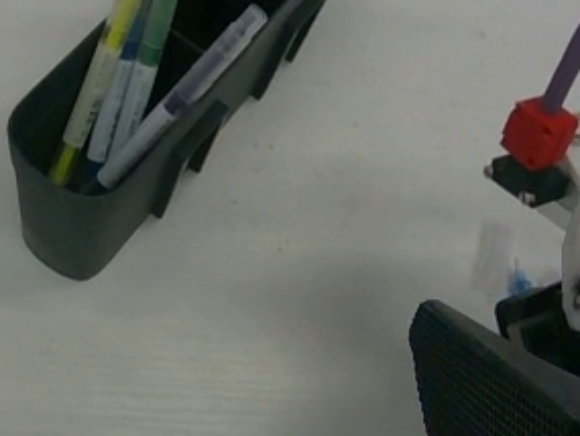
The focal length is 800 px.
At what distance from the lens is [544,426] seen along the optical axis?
0.10 meters

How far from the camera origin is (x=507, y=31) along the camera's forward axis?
50.8cm

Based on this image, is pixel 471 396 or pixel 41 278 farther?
pixel 41 278

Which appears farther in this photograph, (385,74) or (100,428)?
(385,74)

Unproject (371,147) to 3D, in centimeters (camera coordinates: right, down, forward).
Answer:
(4.4, -3.8, 44.4)

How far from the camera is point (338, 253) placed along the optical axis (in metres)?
0.41

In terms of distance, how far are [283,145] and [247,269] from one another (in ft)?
0.25

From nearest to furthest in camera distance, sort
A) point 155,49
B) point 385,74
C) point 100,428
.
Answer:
point 155,49 < point 100,428 < point 385,74

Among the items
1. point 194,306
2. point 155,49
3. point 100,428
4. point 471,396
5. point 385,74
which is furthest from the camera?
point 385,74

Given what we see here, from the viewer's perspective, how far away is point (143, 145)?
12.44 inches

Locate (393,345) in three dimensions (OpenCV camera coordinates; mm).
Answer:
(51, 63, 401)

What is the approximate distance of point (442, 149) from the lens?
45.8cm

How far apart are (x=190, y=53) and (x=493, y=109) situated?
0.22m

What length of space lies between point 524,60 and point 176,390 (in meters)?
0.30

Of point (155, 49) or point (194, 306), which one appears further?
point (194, 306)

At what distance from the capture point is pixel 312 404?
377 mm

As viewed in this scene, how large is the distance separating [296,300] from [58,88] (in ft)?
0.52

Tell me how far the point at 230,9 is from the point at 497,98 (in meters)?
0.18

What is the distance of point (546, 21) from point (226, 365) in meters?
0.31

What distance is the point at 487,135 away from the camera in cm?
47.1

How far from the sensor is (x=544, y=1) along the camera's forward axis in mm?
528

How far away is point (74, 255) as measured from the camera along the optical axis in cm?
33.4

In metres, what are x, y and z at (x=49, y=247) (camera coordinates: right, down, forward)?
(-0.104, 0.013, 0.336)
